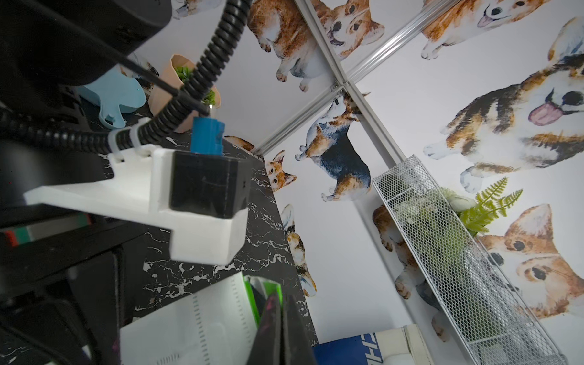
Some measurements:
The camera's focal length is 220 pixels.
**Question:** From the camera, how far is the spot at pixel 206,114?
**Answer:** About 9.7 cm

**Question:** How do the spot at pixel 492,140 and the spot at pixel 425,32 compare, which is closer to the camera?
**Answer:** The spot at pixel 492,140

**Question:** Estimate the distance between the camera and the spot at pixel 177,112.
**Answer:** About 9.3 cm

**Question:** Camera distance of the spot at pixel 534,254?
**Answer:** About 46.6 cm

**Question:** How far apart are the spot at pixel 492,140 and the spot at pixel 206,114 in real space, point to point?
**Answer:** About 69.5 cm

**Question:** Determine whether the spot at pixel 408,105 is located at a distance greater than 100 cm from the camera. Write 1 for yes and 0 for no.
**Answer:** 0

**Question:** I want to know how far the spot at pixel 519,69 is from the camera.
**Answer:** About 55.3 cm

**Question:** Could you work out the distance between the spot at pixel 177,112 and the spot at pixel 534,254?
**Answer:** About 68.3 cm

